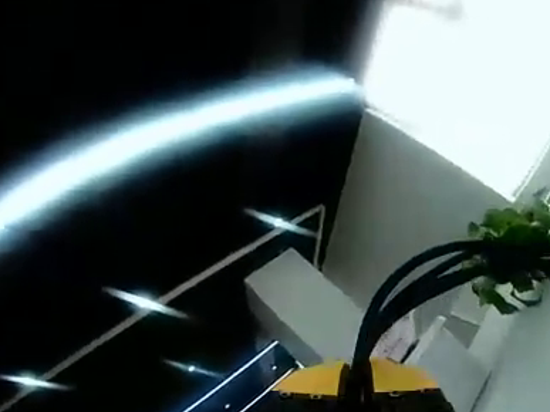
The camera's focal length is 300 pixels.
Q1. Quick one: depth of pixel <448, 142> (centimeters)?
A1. approx. 223 cm

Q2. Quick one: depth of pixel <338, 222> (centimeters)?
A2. approx. 395 cm

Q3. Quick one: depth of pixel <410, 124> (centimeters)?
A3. approx. 249 cm

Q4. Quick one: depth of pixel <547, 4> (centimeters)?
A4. approx. 105 cm

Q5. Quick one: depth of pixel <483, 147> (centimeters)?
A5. approx. 196 cm

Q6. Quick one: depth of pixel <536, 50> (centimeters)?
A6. approx. 129 cm

